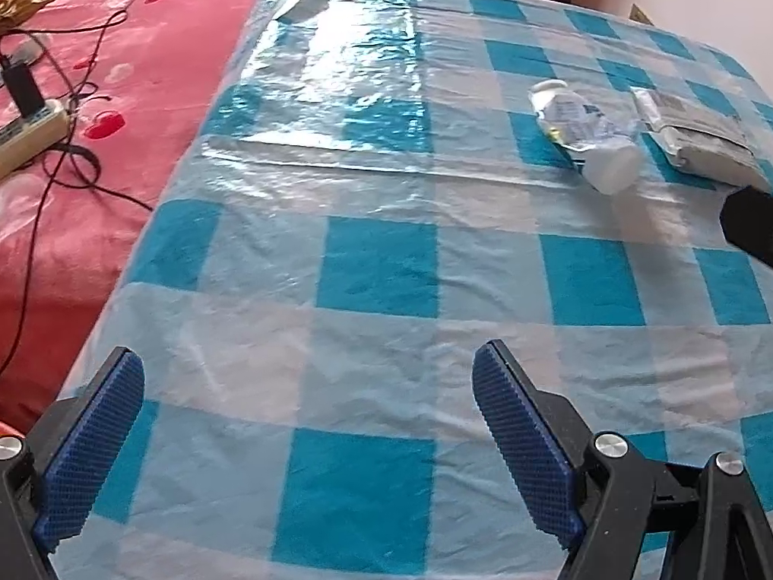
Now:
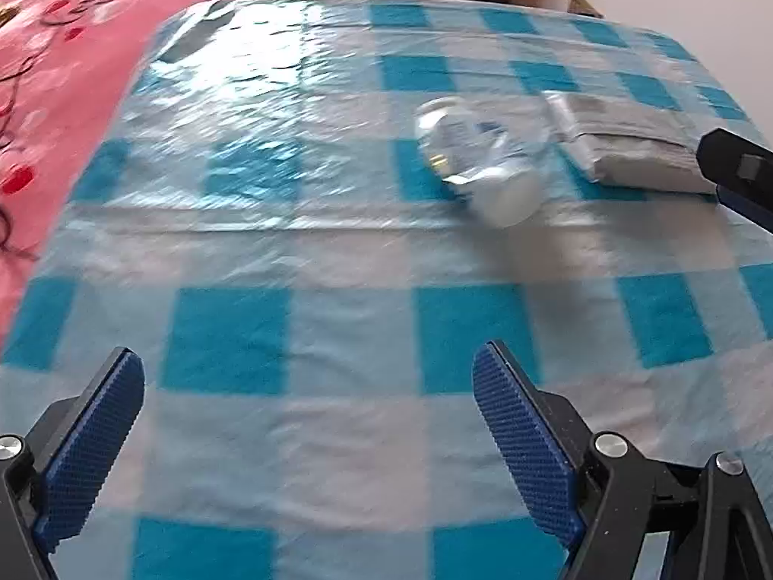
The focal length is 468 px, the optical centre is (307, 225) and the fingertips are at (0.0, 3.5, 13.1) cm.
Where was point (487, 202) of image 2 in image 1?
[598, 170]
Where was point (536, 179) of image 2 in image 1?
[636, 155]
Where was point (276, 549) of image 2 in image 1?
[434, 459]
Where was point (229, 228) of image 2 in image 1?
[374, 169]
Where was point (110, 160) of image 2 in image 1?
[243, 102]
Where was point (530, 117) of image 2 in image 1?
[618, 108]
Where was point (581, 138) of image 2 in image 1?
[665, 129]
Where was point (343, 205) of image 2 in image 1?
[474, 160]
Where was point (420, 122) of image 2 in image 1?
[532, 99]
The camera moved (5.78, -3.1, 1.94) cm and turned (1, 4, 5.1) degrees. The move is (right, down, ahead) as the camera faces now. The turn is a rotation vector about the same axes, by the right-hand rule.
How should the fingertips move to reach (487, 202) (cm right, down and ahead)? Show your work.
Match in image 1: (598, 170)
Lens distortion: too large to triangulate
Estimated depth: about 22.6 cm
Right of the camera: about 9.2 cm
Down from the camera: about -1.1 cm
From the fingertips = (right, down, depth) - fingertips = (9.2, -1.1, 22.6) - (0.0, 3.5, 13.1) = (9.2, -4.6, 9.5) cm
Between the fingers? no
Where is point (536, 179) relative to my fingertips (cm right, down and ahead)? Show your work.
Match in image 1: (636, 155)
Lens distortion: too large to triangulate
Estimated depth: about 22.2 cm
Right of the camera: about 12.0 cm
Down from the camera: about -2.4 cm
From the fingertips = (right, down, depth) - fingertips = (12.0, -2.4, 22.2) - (0.0, 3.5, 13.1) = (12.0, -5.9, 9.1) cm
Between the fingers? no
